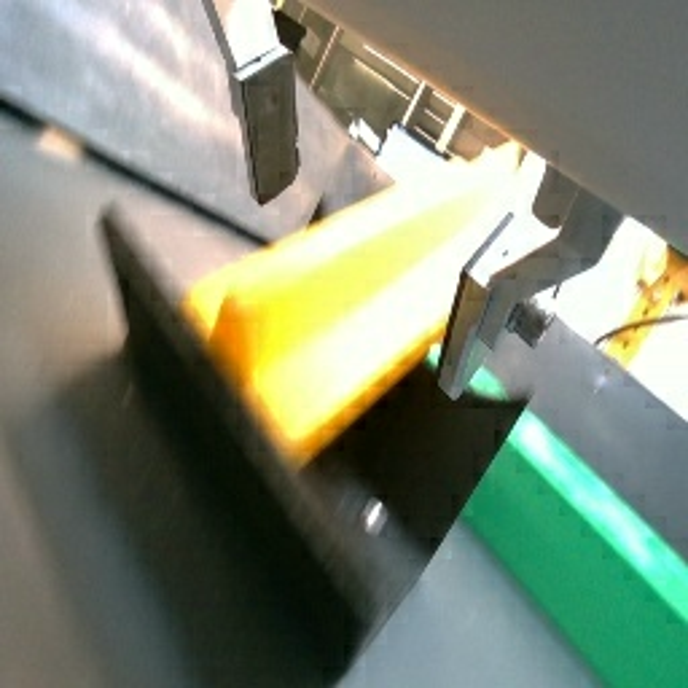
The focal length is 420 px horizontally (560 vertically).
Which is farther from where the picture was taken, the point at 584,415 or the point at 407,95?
the point at 407,95

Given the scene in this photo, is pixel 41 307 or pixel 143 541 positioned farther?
pixel 41 307

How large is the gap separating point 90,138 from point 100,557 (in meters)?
0.260

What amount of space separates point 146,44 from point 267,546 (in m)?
0.345

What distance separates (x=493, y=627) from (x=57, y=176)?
0.285 metres

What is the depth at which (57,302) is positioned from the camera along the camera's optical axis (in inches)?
5.99

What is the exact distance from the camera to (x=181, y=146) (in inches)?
13.97

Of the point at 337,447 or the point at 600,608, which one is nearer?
the point at 337,447

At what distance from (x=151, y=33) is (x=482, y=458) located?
1.171 feet

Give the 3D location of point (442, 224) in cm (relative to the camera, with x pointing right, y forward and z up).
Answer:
(4.1, 16.4, 3.5)

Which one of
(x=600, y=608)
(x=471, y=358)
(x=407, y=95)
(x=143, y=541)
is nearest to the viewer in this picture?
(x=143, y=541)

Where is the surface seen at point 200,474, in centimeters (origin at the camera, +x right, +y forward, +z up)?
(-4.3, 13.2, -3.1)

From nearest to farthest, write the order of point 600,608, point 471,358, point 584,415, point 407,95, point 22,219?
point 471,358 < point 22,219 < point 600,608 < point 584,415 < point 407,95

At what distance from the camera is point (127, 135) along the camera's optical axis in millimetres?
309

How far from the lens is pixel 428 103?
2.836 meters

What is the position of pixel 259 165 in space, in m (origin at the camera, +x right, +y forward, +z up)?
(-0.030, 0.162, 0.052)

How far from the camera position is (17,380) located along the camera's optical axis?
116 millimetres

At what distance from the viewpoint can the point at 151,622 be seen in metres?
0.093

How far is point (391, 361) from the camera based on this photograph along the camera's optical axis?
0.132m

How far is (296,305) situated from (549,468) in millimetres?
197

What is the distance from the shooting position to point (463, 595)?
193 millimetres

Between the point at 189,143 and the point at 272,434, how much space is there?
324 millimetres

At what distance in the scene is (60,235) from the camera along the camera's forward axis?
0.188 metres
